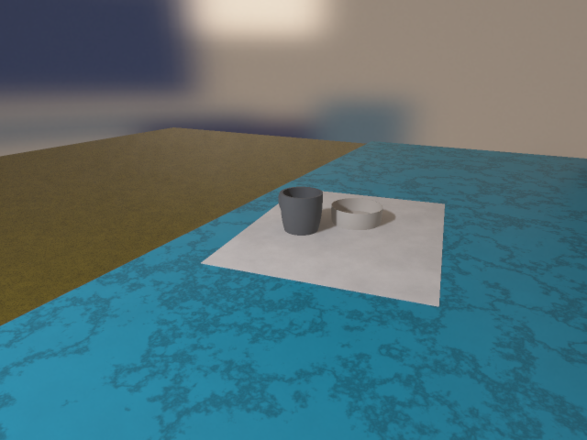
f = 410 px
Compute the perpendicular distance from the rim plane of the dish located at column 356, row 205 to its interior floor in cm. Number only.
2.8
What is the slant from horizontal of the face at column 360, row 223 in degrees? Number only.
85
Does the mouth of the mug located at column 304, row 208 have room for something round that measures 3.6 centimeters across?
yes
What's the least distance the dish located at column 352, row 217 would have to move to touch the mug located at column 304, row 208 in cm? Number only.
3.2
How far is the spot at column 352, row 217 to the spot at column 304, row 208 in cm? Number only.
10.7
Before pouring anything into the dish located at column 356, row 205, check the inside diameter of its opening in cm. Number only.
10.4
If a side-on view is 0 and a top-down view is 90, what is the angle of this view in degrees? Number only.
20
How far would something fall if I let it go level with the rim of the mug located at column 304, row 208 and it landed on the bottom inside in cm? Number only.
7.4
